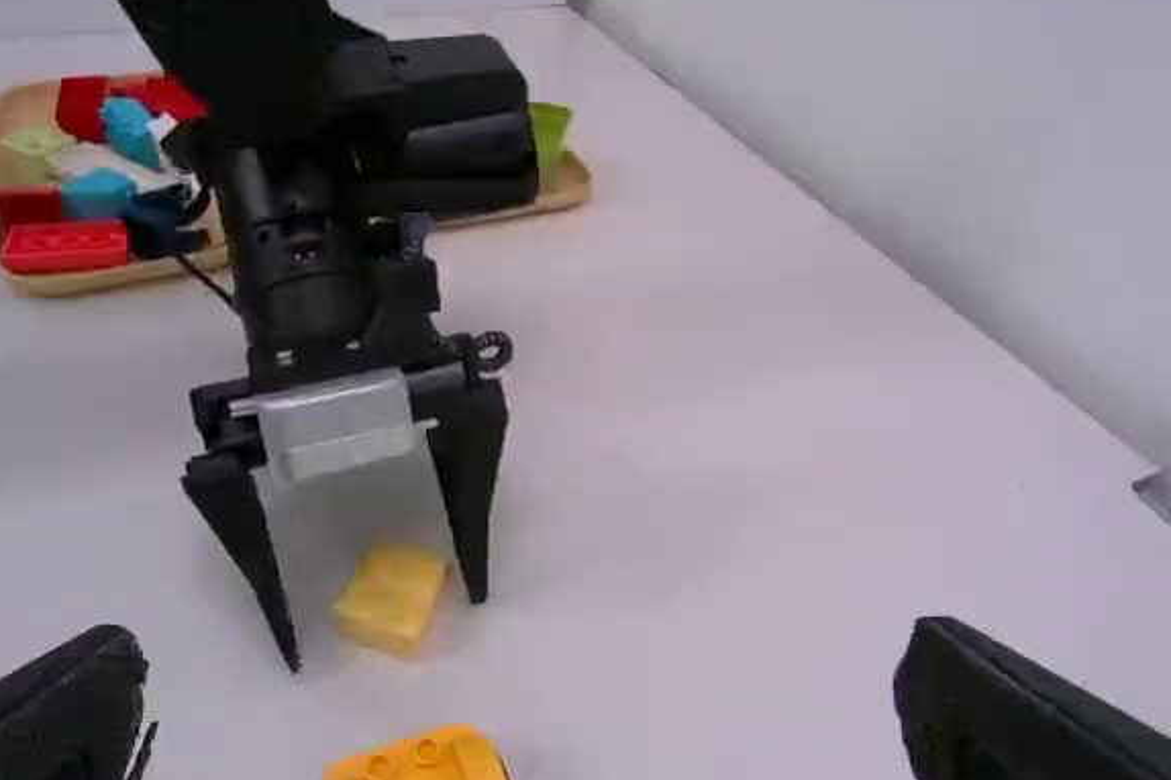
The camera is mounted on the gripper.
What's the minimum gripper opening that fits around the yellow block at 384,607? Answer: Around 1.3in, I'd say.
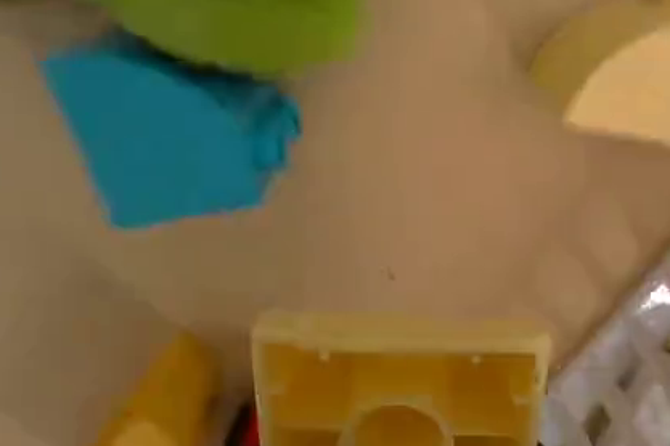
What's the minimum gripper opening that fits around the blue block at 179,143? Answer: Around 1.0in, I'd say.
